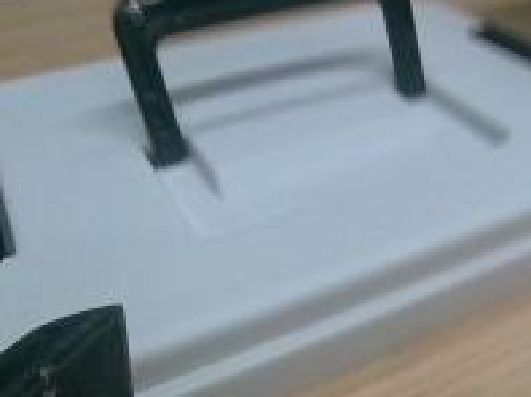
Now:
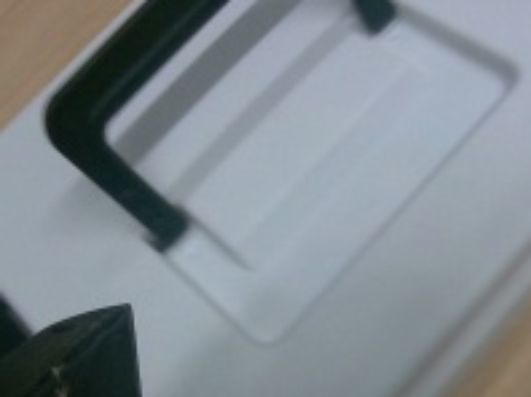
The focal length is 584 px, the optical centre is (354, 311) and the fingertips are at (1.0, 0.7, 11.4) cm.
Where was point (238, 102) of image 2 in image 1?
[273, 97]
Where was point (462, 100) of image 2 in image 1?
[456, 147]
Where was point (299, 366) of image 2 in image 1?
[222, 257]
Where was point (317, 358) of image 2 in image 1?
[243, 256]
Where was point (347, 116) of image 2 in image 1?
[357, 128]
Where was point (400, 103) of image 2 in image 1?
[405, 136]
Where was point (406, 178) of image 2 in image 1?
[386, 176]
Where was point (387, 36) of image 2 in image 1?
[415, 105]
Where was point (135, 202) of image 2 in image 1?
[152, 106]
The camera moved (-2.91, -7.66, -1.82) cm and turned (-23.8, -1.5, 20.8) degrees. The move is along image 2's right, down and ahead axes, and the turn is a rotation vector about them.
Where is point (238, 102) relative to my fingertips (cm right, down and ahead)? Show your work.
Same point in image 1: (273, 97)
Lens distortion: small
Corrected for the turn = (273, 97) rotated by (23.8, 1.5, -20.8) degrees = (126, -182)
Shift in y = -182 - 102 = -284 px
Pixels from centre = -182 - 311 = -493 px
Depth = (focal length * move down - pixels from centre * move ahead) / shift = (584 * (-7.66) - (-493) * (-1.82)) / (-284) = (-4473.44 - 897.26) / (-284) = -5370.7 / (-284) = 18.9 cm
Right of the camera = (x - centre x) * depth / focal length = (238 - 354) * 18.9 / 584 = -3.8 cm
Down from the camera = (y - centre y) * depth / focal length = (102 - 311) * 18.9 / 584 = -6.8 cm
From the fingertips = (right, down, depth) - fingertips = (-3.8, -6.8, 18.9) - (1.0, 0.7, 11.4) = (-4.8, -7.5, 7.5) cm
Between the fingers? no
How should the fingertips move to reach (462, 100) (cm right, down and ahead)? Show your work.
Same point in image 1: (456, 147)
Lens distortion: small
Corrected for the turn = (456, 147) rotated by (23.8, 1.5, -20.8) degrees = (366, -206)
Shift in y = -206 - 100 = -306 px
Pixels from centre = -206 - 311 = -517 px
Depth = (focal length * move down - pixels from centre * move ahead) / shift = (584 * (-7.66) - (-517) * (-1.82)) / (-306) = (-4473.44 - 940.94) / (-306) = -5414.38 / (-306) = 17.7 cm
Right of the camera = (x - centre x) * depth / focal length = (462 - 354) * 17.7 / 584 = 3.3 cm
Down from the camera = (y - centre y) * depth / focal length = (100 - 311) * 17.7 / 584 = -6.4 cm
From the fingertips = (right, down, depth) - fingertips = (3.3, -6.4, 17.7) - (1.0, 0.7, 11.4) = (2.3, -7.1, 6.3) cm
Between the fingers? no
